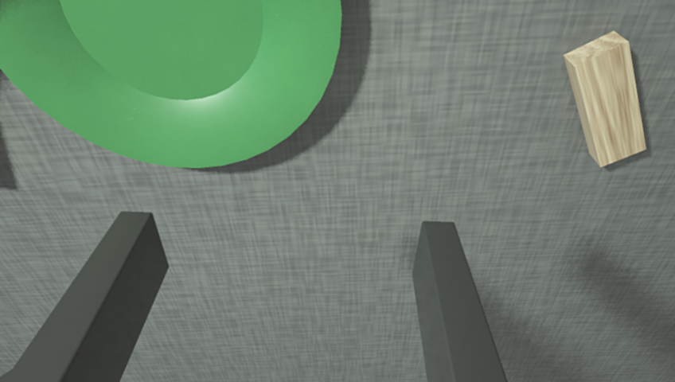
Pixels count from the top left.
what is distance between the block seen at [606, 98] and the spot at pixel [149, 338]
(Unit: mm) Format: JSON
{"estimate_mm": 337}
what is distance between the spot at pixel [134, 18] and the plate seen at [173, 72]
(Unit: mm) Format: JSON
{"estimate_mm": 26}
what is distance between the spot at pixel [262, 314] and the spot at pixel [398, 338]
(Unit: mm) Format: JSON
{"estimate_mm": 108}
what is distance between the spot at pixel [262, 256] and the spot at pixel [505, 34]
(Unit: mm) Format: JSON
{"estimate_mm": 186}
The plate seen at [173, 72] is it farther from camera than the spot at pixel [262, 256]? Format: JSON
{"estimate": false}
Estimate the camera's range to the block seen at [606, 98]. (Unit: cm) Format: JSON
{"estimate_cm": 20.0}
